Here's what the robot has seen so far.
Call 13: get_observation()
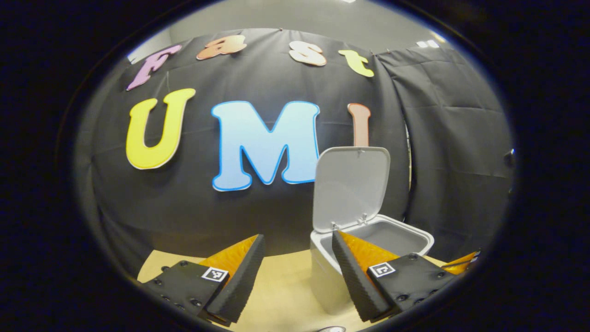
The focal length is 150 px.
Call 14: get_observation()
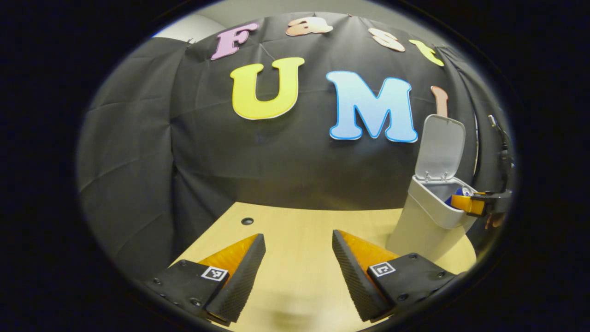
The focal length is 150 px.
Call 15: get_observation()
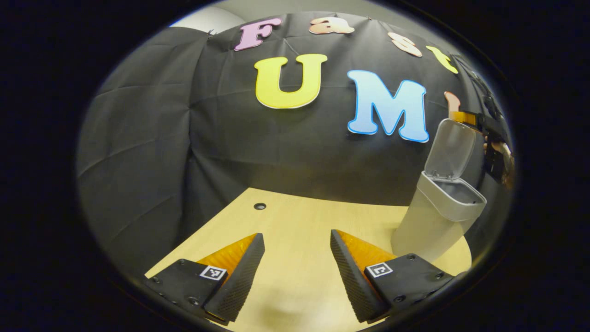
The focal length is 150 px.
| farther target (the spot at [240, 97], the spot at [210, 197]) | spot at [210, 197] |
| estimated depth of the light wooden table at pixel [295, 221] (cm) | 58.3 |
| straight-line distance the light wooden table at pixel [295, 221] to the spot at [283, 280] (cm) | 29.7 |
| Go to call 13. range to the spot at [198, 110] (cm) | 40.6 |
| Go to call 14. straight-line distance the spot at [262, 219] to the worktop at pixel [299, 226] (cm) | 17.6 |
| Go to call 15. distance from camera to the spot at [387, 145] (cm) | 53.1 |
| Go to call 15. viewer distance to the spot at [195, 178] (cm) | 82.4 |
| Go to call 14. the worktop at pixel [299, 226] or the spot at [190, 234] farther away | spot at [190, 234] |
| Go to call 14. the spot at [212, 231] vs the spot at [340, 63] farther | spot at [212, 231] |
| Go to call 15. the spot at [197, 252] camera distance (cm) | 35.0 |
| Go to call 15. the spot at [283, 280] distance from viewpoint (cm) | 31.3 |
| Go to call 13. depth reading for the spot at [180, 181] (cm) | 38.7 |
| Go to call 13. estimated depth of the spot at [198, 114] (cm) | 40.6 |
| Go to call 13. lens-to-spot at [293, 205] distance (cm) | 51.1 |
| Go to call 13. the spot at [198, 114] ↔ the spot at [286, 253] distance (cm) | 69.4 |
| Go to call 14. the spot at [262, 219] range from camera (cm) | 63.9 |
